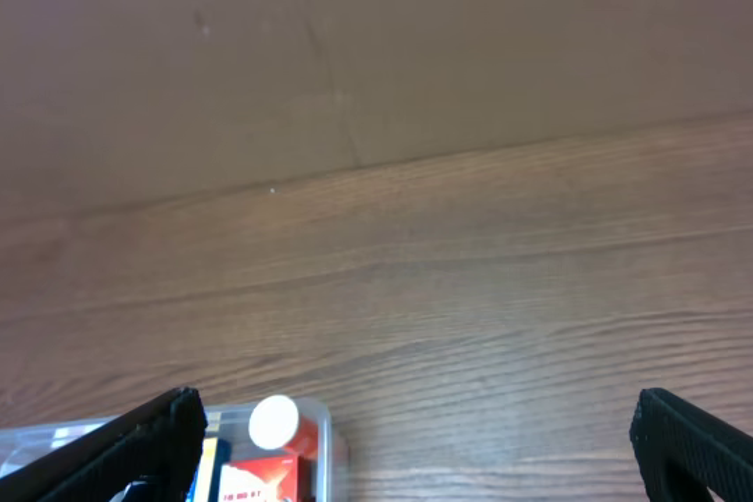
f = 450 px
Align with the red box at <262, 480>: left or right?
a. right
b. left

b. left

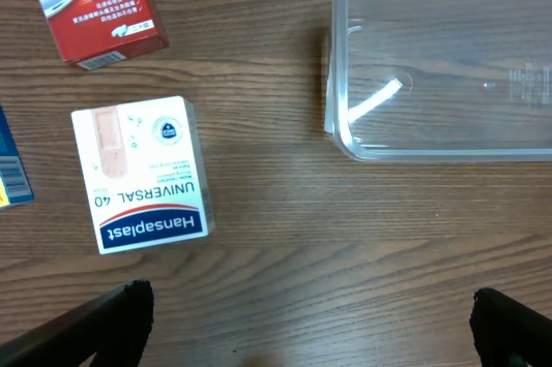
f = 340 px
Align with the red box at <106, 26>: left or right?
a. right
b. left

b. left

